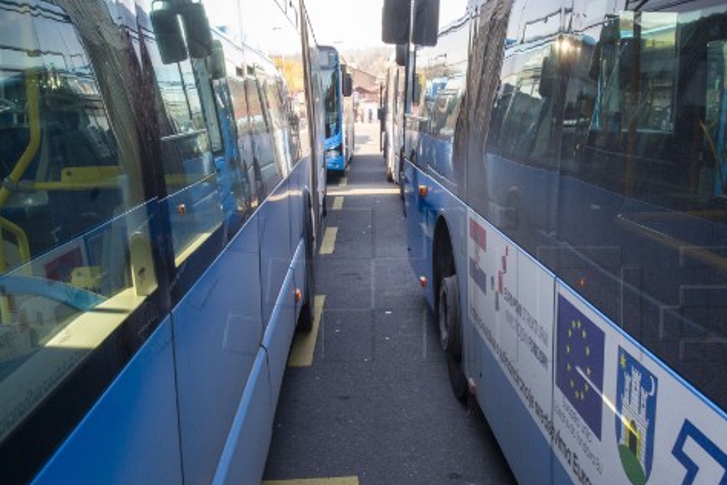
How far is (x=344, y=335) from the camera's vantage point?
7.22 meters

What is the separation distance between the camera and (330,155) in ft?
65.5

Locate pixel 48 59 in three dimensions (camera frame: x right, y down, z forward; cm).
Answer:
(-67, -39, 171)

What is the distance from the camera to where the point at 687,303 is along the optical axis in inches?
71.7

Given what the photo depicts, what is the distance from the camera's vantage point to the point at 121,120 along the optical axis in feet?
6.71

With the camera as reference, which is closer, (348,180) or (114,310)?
(114,310)

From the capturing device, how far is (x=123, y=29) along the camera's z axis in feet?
6.95

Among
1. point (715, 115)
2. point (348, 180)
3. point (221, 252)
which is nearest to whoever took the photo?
point (715, 115)

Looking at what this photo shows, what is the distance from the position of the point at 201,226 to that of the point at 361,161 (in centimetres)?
2464

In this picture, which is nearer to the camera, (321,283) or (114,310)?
(114,310)

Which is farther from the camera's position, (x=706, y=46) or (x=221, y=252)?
(x=221, y=252)

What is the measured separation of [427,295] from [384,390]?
4.19 ft

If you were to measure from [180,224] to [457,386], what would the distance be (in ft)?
11.2

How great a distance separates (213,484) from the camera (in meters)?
2.72

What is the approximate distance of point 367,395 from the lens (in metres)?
5.73

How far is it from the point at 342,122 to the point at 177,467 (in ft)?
60.3

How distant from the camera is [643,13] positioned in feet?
7.03

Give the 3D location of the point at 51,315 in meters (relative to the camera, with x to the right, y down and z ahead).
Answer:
(-0.60, 0.14, 1.53)

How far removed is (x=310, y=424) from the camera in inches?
206

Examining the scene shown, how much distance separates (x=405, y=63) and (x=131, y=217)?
688 centimetres

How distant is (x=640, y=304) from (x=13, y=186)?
5.15 feet

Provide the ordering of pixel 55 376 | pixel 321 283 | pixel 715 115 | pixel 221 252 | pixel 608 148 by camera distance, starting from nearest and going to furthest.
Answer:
pixel 55 376
pixel 715 115
pixel 608 148
pixel 221 252
pixel 321 283

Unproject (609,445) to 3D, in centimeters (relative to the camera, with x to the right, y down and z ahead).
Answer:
(75, 62, 227)
